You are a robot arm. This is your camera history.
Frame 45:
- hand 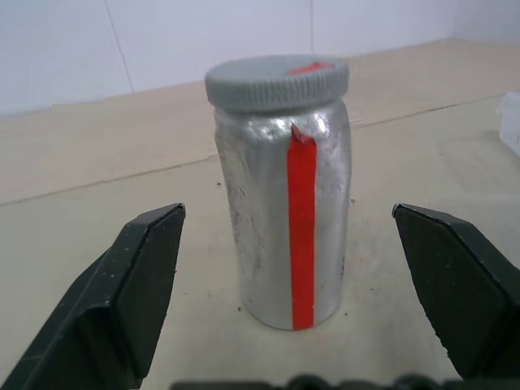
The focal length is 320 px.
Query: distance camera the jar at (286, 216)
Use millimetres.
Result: 111 millimetres
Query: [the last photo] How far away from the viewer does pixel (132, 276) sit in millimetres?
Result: 64 millimetres
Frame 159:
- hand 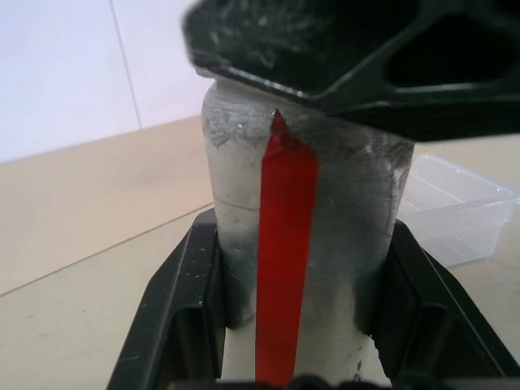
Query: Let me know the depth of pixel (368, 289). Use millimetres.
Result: 70 millimetres
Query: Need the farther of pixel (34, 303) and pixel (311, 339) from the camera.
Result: pixel (34, 303)
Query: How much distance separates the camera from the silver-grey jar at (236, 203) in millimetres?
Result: 63 millimetres
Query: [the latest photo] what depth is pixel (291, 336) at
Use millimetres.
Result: 71 millimetres
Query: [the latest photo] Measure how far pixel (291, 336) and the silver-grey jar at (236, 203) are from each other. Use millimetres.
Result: 33 millimetres
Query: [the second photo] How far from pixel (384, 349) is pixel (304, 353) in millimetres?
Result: 18 millimetres
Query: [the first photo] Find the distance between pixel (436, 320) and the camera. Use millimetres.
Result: 79 millimetres
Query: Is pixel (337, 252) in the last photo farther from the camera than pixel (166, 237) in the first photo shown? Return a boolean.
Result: false
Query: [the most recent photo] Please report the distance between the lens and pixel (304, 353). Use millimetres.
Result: 74 millimetres
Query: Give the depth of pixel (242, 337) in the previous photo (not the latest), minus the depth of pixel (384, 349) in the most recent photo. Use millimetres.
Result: 69 millimetres
